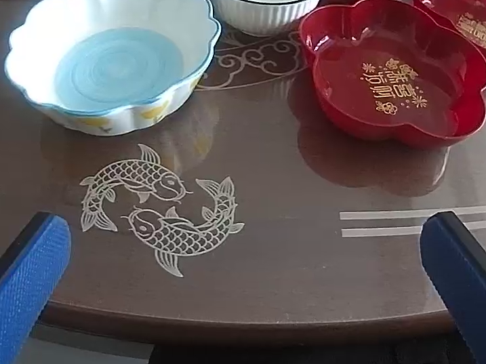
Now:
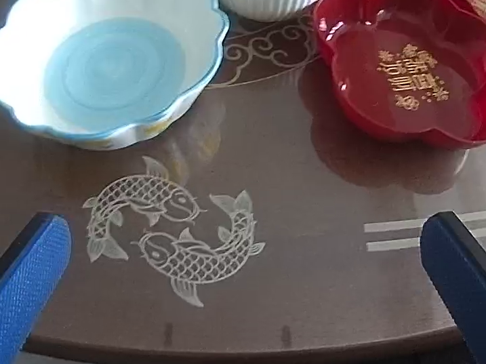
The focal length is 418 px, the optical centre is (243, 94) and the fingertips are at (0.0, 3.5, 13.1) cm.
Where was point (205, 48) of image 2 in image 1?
[199, 50]
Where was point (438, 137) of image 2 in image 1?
[412, 133]
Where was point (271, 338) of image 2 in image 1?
[245, 311]
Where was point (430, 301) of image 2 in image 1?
[401, 285]
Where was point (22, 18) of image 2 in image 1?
[39, 19]
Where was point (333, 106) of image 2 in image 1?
[316, 109]
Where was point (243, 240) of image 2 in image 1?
[224, 220]
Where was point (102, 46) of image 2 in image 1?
[108, 50]
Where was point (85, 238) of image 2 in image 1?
[80, 215]
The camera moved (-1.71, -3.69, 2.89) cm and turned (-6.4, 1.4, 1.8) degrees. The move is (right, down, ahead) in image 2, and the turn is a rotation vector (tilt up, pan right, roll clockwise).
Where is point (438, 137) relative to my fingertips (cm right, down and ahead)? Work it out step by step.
In image 1: (412, 133)
Lens distortion: large, but it has little effect on this depth
Without the rotation = (412, 133) rotated by (6.4, -1.4, -1.8) degrees = (400, 81)
Shift in y = 81 - 137 = -56 px
Pixels from centre = 81 - 94 = -13 px
Depth = (focal length × move down - pixels from centre × move ahead) / shift = (418 × (-3.69) - (-13) × 2.89) / (-56) = (-1542.42 - (-37.57)) / (-56) = -1504.85 / (-56) = 26.9 cm
Right of the camera ≈ 13.7 cm
Down from the camera ≈ 2.9 cm
From the fingertips = (right, down, depth) - fingertips = (13.7, 2.9, 26.9) - (0.0, 3.5, 13.1) = (13.7, -0.6, 13.8) cm
Between the fingers? no
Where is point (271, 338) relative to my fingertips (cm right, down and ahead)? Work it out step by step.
In image 1: (245, 311)
Lens distortion: too large to triangulate
Estimated depth ≈ 21.3 cm
Right of the camera ≈ 1.6 cm
Down from the camera ≈ 14.1 cm
From the fingertips = (right, down, depth) - fingertips = (1.6, 14.1, 21.3) - (0.0, 3.5, 13.1) = (1.6, 10.6, 8.2) cm
Between the fingers? no
